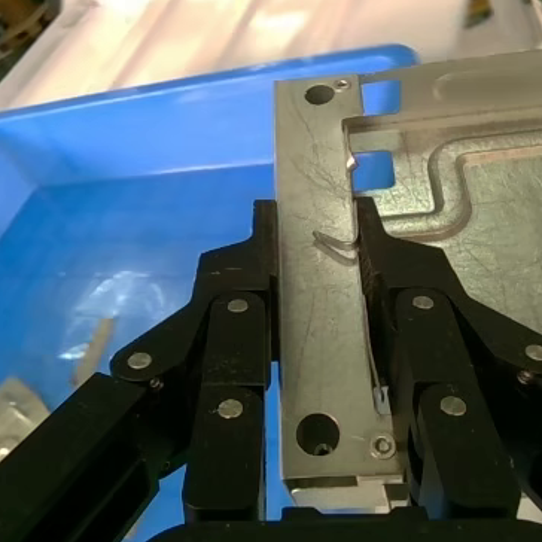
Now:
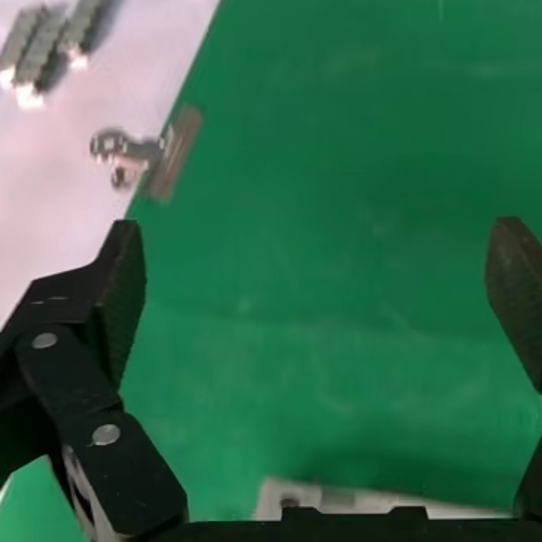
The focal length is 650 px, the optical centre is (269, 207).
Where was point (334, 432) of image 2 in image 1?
out of view
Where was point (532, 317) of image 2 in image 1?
on the gripper
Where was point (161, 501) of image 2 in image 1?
on the gripper
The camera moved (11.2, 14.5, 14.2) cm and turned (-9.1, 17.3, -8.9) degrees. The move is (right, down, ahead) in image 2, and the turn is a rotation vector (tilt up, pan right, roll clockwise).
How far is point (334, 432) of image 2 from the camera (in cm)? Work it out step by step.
In image 1: out of view, so can't triangulate
Estimated depth ≈ 27.3 cm
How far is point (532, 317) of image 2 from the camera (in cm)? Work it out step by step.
In image 1: it moves with the camera, so can't triangulate
Estimated depth ≈ 13.1 cm
